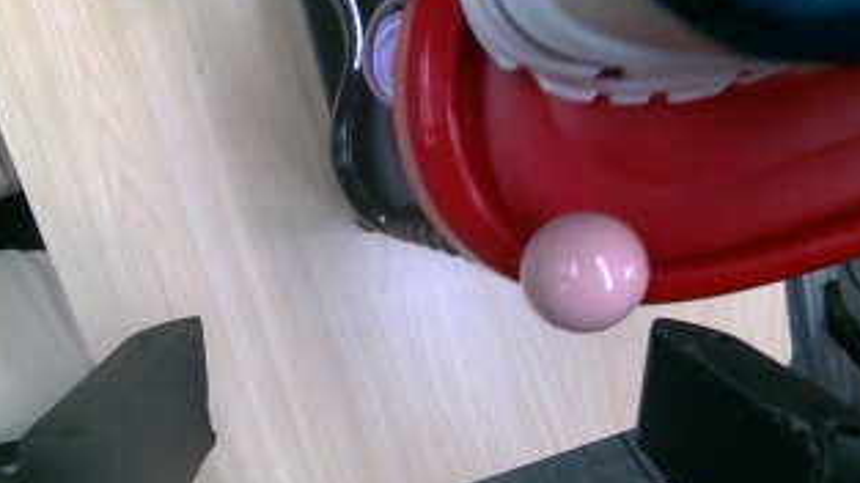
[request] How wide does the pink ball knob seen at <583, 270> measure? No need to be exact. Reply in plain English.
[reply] To fit around the pink ball knob seen at <583, 270>, the fingers should spread 3 centimeters.
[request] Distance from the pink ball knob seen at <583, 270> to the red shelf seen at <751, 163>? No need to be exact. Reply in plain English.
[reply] The direct distance between the red shelf seen at <751, 163> and the pink ball knob seen at <583, 270> works out to 6 centimeters.
